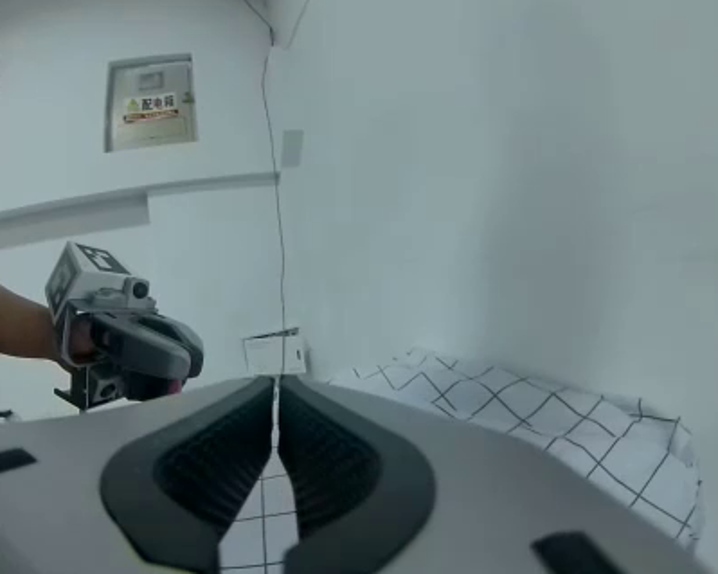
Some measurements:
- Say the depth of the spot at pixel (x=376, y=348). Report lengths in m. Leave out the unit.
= 0.944
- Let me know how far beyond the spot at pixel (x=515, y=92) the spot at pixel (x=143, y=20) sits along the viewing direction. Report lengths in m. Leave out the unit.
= 0.362
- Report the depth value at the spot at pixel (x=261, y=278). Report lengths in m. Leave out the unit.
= 1.301
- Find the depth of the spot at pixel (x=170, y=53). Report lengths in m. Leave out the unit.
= 0.893
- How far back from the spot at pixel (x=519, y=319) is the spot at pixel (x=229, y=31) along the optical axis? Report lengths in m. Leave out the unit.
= 0.519
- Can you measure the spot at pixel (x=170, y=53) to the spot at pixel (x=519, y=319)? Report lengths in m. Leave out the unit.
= 1.857
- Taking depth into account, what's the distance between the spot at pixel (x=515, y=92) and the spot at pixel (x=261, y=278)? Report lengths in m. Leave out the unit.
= 1.222
